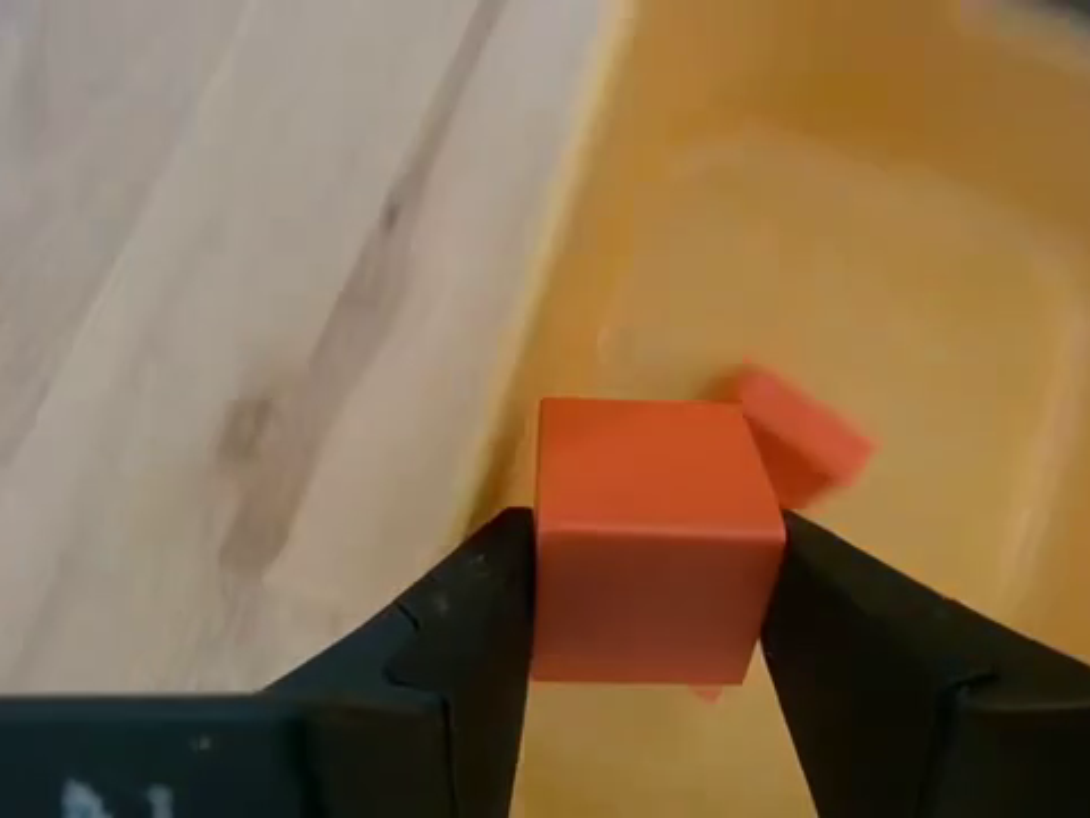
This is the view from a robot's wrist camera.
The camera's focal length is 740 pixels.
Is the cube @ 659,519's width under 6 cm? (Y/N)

Y

